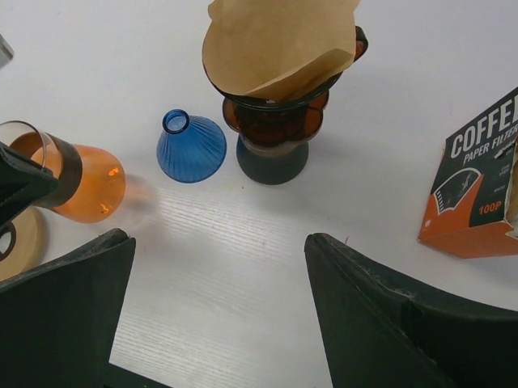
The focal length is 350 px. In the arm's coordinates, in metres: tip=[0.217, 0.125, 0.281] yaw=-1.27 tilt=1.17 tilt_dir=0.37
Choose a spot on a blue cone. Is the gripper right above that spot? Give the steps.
Blue cone: at (192, 143)
Spot straight below the gripper: (257, 274)
Error right in the image ≈ -0.071 m
Error up in the image ≈ 0.147 m
Image right, in the arm's axes = (cos(yaw), sin(yaw)) = (cos(-1.27), sin(-1.27)) = (0.296, -0.955)
Image up, in the arm's axes = (-sin(yaw), cos(yaw)) = (0.955, 0.296)
Move = error right * image right + error up * image up = -0.071 * (0.296, -0.955) + 0.147 * (0.955, 0.296) = (0.119, 0.111) m
Target = tip + move = (0.217, 0.125) + (0.119, 0.111) = (0.336, 0.236) m
Distance to move = sqrt(0.119^2 + 0.111^2) = 0.163 m
Lined up (within 0.02 m)? 0.163 >= 0.02, so no
